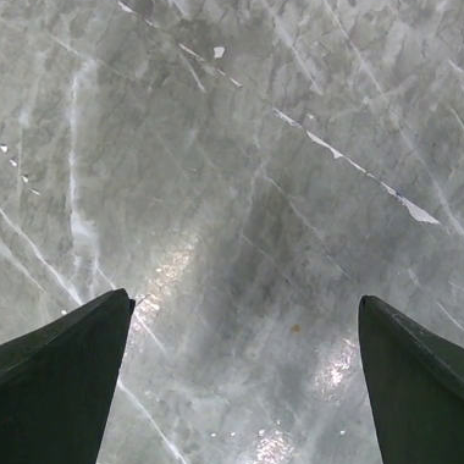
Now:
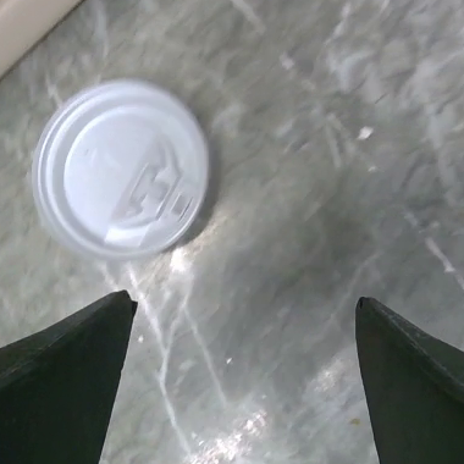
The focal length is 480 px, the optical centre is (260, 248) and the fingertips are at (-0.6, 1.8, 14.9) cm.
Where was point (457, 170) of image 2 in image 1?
[315, 60]
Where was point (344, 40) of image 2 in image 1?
out of view
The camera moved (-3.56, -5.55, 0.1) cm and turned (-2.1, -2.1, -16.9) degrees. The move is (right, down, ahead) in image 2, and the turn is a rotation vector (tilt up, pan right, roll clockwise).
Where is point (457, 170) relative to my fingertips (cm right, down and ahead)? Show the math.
In image 1: (315, 60)
Lens distortion: small
Corrected for the turn = (315, 60) rotated by (2.1, 2.1, 16.9) degrees = (390, 66)
Disparity in y = 66 - 170 = -104 px
Pixels from centre = 66 - 248 = -182 px
Depth = (focal length * move down - pixels from centre * move ahead) / disparity = (480 * (-5.55) - (-182) * 0.1) / (-104) = (-2664 - (-18.2)) / (-104) = -2645.8 / (-104) = 25.4 cm
Right of the camera = (x - centre x) * depth / focal length = (457 - 260) * 25.4 / 480 = 10.4 cm
Down from the camera = (y - centre y) * depth / focal length = (170 - 248) * 25.4 / 480 = -4.1 cm
Offset = (right, down, depth) - fingertips = (10.4, -4.1, 25.4) - (-0.6, 1.8, 14.9) = (11.0, -5.9, 10.5) cm
Between the fingers? no
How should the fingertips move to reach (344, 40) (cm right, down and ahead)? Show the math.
In image 1: out of view, so can't triangulate
Depth by eye ≈ 25.3 cm
Right of the camera = (x - centre x) * depth / focal length = (344 - 260) * 25.3 / 480 = 4.4 cm
Down from the camera = (y - centre y) * depth / focal length = (40 - 248) * 25.3 / 480 = -11.0 cm
Offset = (right, down, depth) - fingertips = (4.4, -11.0, 25.3) - (-0.6, 1.8, 14.9) = (5.0, -12.8, 10.4) cm
Between the fingers? no
